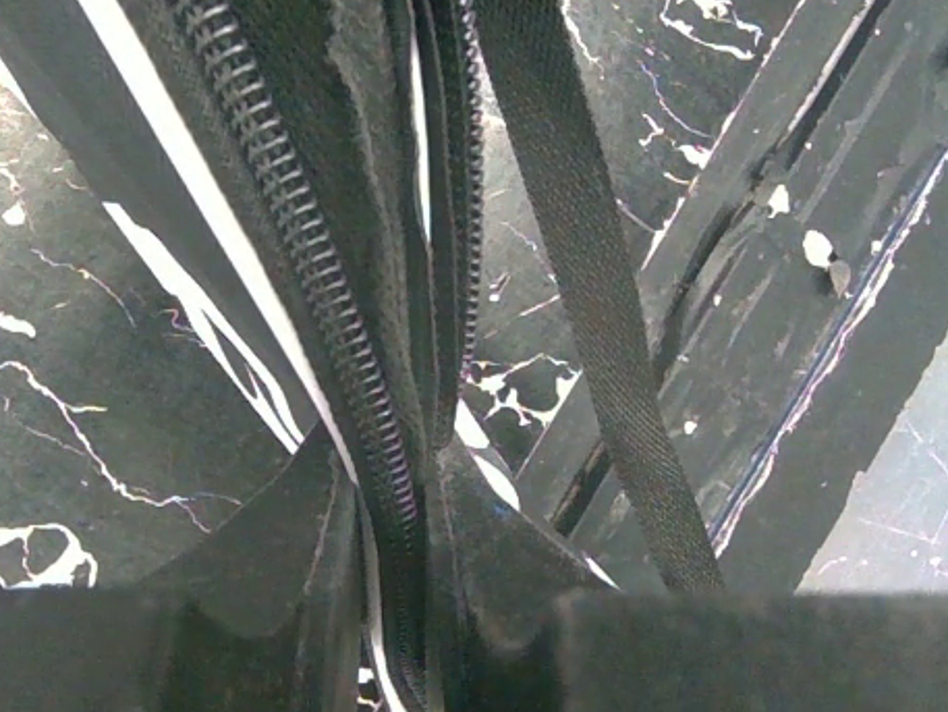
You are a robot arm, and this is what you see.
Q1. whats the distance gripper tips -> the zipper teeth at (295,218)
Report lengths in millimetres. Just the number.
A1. 72

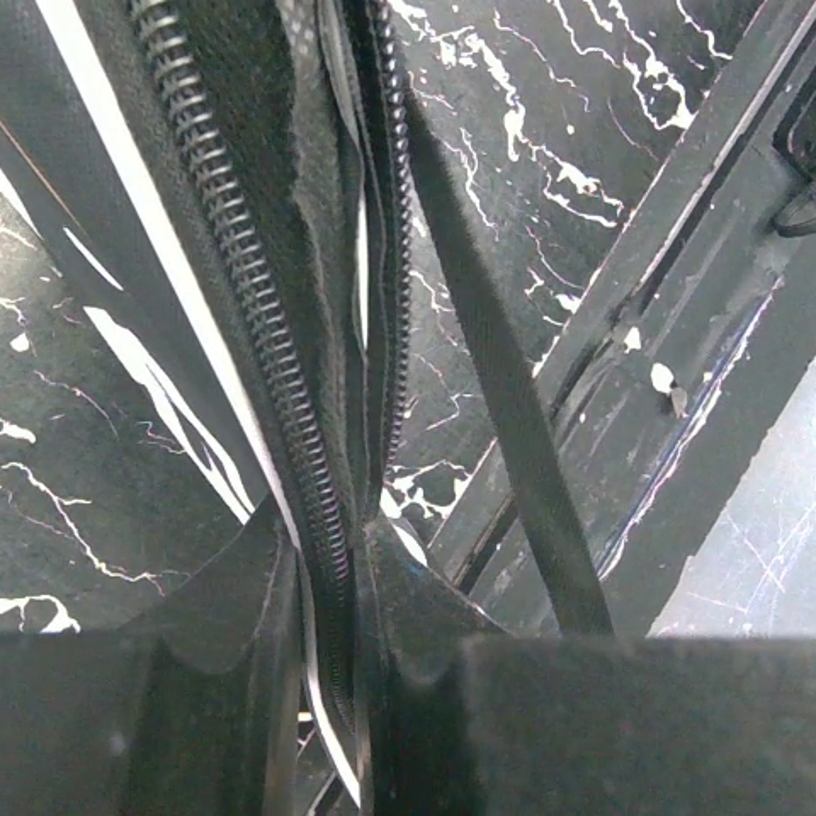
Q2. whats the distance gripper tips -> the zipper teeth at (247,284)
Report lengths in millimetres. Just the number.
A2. 69

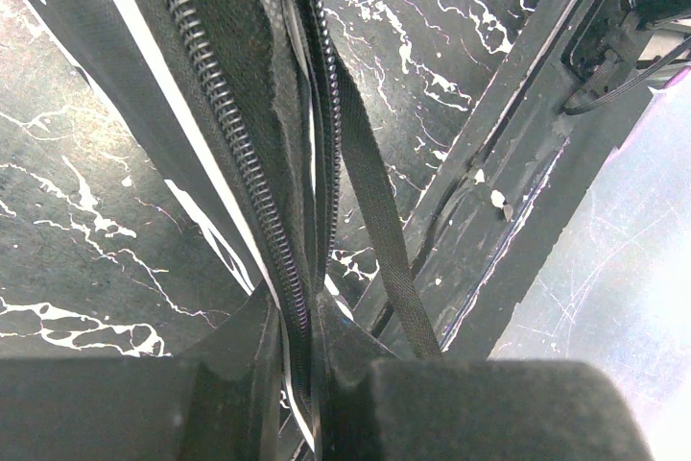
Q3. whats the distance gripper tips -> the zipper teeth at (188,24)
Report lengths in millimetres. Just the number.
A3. 96

